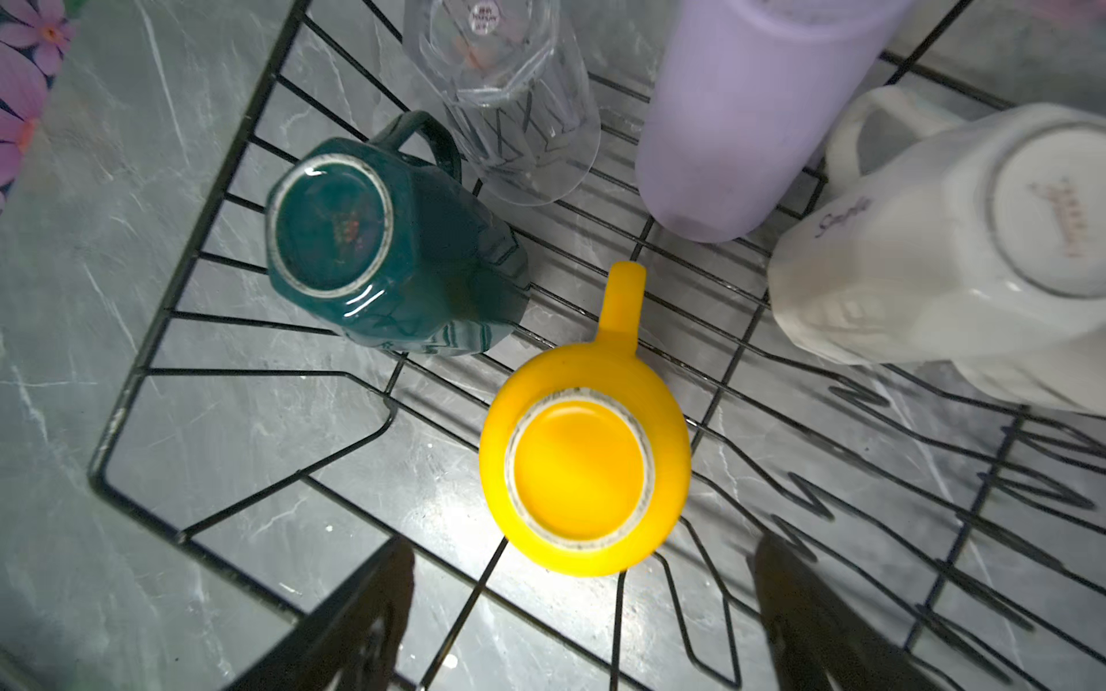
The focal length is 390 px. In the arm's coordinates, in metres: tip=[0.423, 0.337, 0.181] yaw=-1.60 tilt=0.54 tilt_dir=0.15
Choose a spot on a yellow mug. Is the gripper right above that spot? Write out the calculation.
Yellow mug: at (585, 450)
Where the gripper would land: (584, 503)
Error right in the image ≈ 0.001 m
Error up in the image ≈ 0.017 m
Image right, in the arm's axes = (cos(yaw), sin(yaw)) = (cos(-1.60), sin(-1.60)) = (-0.029, -1.000)
Image up, in the arm's axes = (-sin(yaw), cos(yaw)) = (1.000, -0.029)
Move = error right × image right + error up × image up = 0.001 × (-0.029, -1.000) + 0.017 × (1.000, -0.029) = (0.017, -0.001) m
New position = tip + move = (0.423, 0.337) + (0.017, -0.001) = (0.440, 0.336) m
Length of the move = √(0.017² + (-0.001)²) = 0.017 m
Lined up (within 0.02 m)? 0.017 < 0.02, so yes
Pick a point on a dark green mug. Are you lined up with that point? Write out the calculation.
Dark green mug: at (393, 255)
Where the gripper would land: (584, 503)
Error right in the image ≈ -0.062 m
Error up in the image ≈ 0.077 m
Image right, in the arm's axes = (cos(yaw), sin(yaw)) = (cos(-1.60), sin(-1.60)) = (-0.029, -1.000)
Image up, in the arm's axes = (-sin(yaw), cos(yaw)) = (1.000, -0.029)
Move = error right × image right + error up × image up = -0.062 × (-0.029, -1.000) + 0.077 × (1.000, -0.029) = (0.079, 0.060) m
New position = tip + move = (0.423, 0.337) + (0.079, 0.060) = (0.502, 0.397) m
Length of the move = √(0.079² + 0.060²) = 0.099 m
Lined up (within 0.02 m)? 0.099 ≥ 0.02, so no
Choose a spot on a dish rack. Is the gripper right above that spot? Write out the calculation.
Dish rack: at (858, 392)
Where the gripper would land: (584, 503)
Error right in the image ≈ 0.157 m
Error up in the image ≈ 0.031 m
Image right, in the arm's axes = (cos(yaw), sin(yaw)) = (cos(-1.60), sin(-1.60)) = (-0.029, -1.000)
Image up, in the arm's axes = (-sin(yaw), cos(yaw)) = (1.000, -0.029)
Move = error right × image right + error up × image up = 0.157 × (-0.029, -1.000) + 0.031 × (1.000, -0.029) = (0.026, -0.158) m
New position = tip + move = (0.423, 0.337) + (0.026, -0.158) = (0.449, 0.179) m
Length of the move = √(0.026² + (-0.158)²) = 0.160 m
Lined up (within 0.02 m)? 0.160 ≥ 0.02, so no
